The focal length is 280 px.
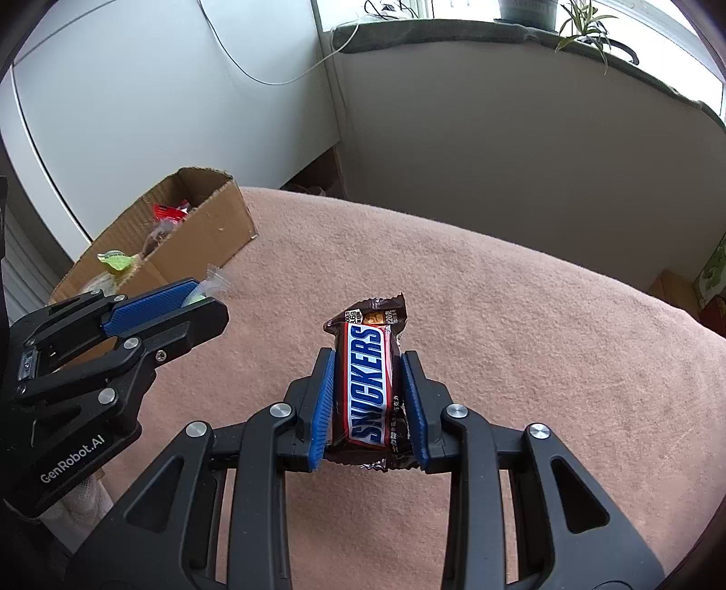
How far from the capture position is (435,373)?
0.486ft

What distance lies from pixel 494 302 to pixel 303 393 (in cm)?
13.5

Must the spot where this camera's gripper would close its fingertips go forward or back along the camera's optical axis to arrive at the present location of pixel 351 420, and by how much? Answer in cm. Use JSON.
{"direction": "back", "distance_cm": 3.4}

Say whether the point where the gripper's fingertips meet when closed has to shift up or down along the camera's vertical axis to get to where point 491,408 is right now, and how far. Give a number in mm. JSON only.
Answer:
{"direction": "down", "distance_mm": 29}

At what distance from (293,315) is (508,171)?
1.861 ft

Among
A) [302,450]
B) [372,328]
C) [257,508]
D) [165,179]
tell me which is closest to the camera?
[257,508]

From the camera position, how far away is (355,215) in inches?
9.56

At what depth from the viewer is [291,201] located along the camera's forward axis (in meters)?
0.274

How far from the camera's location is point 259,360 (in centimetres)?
16.9

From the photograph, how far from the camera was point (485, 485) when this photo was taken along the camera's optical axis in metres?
0.048

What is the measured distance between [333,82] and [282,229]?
54.4 cm

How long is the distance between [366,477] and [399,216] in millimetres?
201

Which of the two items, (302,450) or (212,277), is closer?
(302,450)

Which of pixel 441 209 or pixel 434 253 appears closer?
pixel 434 253

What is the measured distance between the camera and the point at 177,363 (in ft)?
0.570

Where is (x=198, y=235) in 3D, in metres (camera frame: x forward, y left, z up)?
(0.195, 0.135, 0.041)

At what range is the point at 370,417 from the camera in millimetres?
96

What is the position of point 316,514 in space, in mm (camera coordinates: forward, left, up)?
(106, 25, -117)

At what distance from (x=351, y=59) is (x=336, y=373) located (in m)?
0.673

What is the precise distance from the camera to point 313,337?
0.571ft

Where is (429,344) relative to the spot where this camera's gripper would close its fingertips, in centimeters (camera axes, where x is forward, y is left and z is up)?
(3.1, -3.7, 0.2)

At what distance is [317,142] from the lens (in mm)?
624

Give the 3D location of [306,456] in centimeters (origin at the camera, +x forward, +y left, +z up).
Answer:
(6.4, 1.6, -4.6)

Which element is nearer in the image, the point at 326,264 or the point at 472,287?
the point at 472,287

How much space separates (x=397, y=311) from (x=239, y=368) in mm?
113

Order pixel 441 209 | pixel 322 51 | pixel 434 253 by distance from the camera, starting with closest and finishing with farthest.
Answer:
pixel 434 253 < pixel 322 51 < pixel 441 209

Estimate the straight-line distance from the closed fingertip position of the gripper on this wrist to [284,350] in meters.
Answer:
0.067
